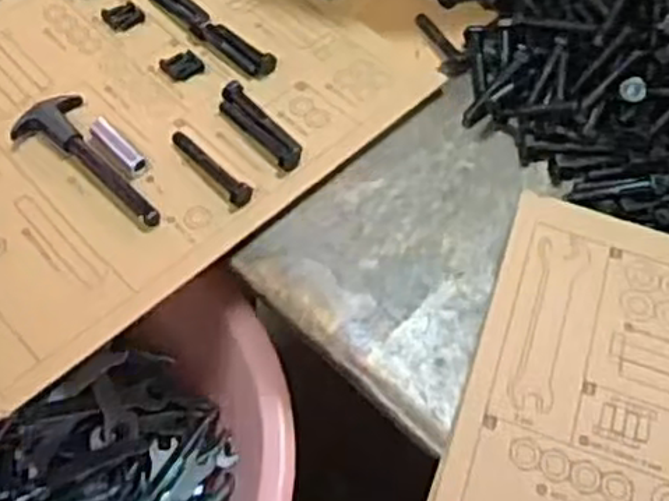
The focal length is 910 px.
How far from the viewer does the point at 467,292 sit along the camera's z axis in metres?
0.575

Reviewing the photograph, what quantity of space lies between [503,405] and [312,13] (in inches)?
13.42

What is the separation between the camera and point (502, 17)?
0.684 meters

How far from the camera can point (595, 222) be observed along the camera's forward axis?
0.585 metres

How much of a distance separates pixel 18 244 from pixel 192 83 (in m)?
0.170

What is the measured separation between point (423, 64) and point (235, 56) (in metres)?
0.139

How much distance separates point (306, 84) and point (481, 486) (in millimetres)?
304

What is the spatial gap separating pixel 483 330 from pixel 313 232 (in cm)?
12.3

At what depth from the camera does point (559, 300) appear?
0.557 metres

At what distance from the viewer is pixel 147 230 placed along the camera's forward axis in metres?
0.583

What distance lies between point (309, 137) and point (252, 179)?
0.052 m

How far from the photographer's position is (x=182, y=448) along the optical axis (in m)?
0.693

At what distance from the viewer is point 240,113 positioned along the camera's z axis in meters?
0.628

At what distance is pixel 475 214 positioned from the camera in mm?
604

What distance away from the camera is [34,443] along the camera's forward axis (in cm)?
66.1

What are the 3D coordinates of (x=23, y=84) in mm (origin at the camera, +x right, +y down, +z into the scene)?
(-232, -124, 652)

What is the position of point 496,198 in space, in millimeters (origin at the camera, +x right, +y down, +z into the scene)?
(106, -36, 609)

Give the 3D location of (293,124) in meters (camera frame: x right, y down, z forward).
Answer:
(-0.029, -0.089, 0.629)
